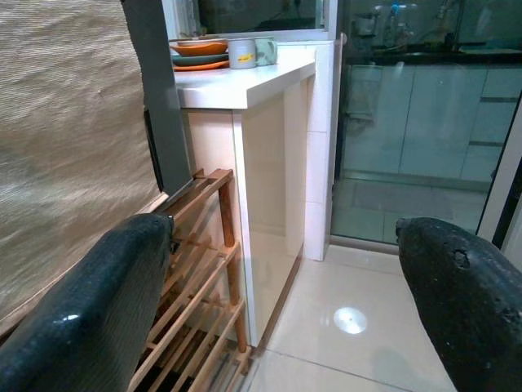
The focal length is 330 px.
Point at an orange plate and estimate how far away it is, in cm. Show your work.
Location: (216, 48)
Edges: (177, 51), (227, 47)
Size in the image = sqrt((227 - 177)**2 + (51 - 47)**2) = 50 px
True size ~ 14.0 cm
Depth = focal length * true size / size in the image = 330 * 14.0 / 50 = 92.4 cm
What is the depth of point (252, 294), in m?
0.818
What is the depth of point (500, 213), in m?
1.138
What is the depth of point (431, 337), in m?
0.083
